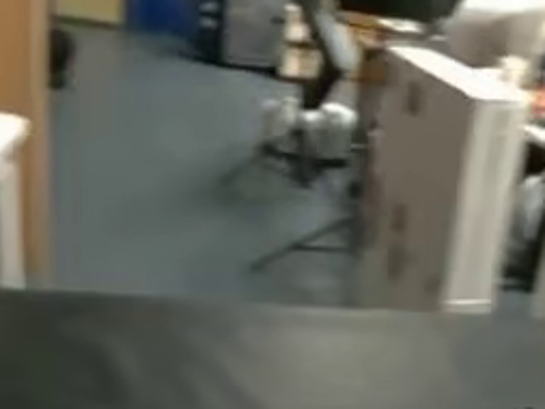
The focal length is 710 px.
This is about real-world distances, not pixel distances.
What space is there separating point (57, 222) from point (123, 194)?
15.85 inches

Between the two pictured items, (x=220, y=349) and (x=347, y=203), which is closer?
(x=220, y=349)

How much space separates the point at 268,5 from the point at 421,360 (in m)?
5.793

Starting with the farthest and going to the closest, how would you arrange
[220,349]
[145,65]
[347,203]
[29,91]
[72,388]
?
[145,65] → [347,203] → [29,91] → [220,349] → [72,388]

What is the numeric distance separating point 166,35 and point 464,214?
6.145 metres

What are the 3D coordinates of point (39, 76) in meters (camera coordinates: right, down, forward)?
(-0.592, -0.327, 1.960)

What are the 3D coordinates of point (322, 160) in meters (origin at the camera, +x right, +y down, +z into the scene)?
(0.271, -0.229, 3.771)

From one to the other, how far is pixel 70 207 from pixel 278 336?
8.276 ft

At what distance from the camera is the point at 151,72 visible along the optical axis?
5746 mm

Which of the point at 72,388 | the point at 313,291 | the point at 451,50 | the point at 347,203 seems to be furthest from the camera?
the point at 347,203

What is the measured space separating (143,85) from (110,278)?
122.42 inches

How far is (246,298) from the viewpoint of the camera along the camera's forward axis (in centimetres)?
232.8

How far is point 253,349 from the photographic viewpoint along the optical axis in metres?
0.558

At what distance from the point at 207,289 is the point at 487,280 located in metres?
1.172

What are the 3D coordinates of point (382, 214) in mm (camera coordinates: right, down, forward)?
(297, 27, 1883)

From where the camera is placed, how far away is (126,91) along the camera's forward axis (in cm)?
502.1

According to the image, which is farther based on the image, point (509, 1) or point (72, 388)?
point (509, 1)

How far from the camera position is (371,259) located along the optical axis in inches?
78.71

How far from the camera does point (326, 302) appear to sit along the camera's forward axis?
2322 millimetres

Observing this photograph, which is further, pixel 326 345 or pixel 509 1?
pixel 509 1

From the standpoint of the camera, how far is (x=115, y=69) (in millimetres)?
5670

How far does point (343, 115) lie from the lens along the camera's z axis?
3779mm

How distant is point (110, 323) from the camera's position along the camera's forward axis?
0.578 m
